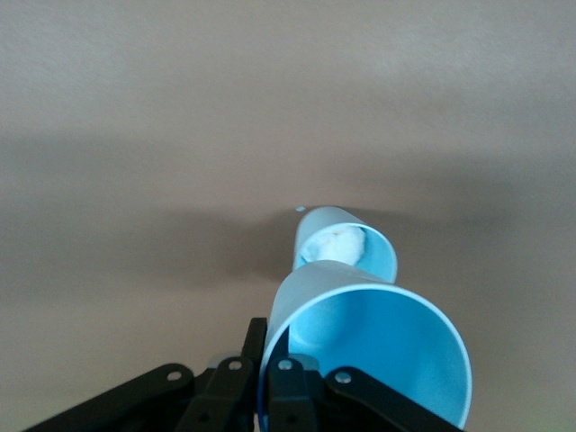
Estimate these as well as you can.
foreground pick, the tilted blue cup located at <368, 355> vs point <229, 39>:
the tilted blue cup located at <368, 355>
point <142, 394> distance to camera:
0.10 meters
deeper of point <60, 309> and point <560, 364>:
point <560, 364>
